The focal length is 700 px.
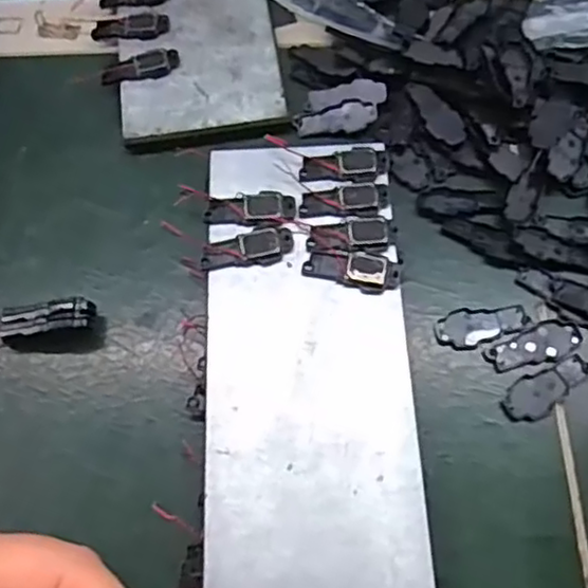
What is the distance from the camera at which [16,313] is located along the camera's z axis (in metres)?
0.291

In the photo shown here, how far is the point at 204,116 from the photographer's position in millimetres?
333

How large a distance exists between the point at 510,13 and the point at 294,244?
0.175 m

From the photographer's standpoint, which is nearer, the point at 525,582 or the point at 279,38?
the point at 525,582

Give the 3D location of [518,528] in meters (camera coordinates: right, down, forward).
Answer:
(0.083, 0.086, 0.269)

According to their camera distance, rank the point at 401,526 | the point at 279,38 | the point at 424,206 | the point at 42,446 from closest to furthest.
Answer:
the point at 401,526 → the point at 42,446 → the point at 424,206 → the point at 279,38

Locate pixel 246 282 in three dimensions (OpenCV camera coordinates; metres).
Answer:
(-0.020, -0.005, 0.292)

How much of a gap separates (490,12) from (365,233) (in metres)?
0.146

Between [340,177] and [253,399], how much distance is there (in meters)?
0.104

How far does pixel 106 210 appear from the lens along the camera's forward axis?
324 millimetres

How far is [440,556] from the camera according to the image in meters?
0.264

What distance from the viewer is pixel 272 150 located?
314 millimetres

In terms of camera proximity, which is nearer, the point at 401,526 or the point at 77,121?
the point at 401,526

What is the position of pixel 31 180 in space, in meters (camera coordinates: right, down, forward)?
(-0.126, -0.054, 0.329)

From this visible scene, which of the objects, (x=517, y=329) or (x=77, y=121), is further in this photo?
(x=77, y=121)

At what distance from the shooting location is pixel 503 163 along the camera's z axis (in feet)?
1.055

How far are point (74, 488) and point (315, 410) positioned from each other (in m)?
0.099

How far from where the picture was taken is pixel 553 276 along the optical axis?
11.94 inches

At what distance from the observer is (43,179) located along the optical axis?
33.0 cm

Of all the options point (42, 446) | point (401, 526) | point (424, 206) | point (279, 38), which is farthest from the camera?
point (279, 38)

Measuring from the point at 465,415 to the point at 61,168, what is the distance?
0.216 m

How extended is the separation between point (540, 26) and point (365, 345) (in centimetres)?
19.6

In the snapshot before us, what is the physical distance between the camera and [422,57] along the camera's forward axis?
13.29 inches
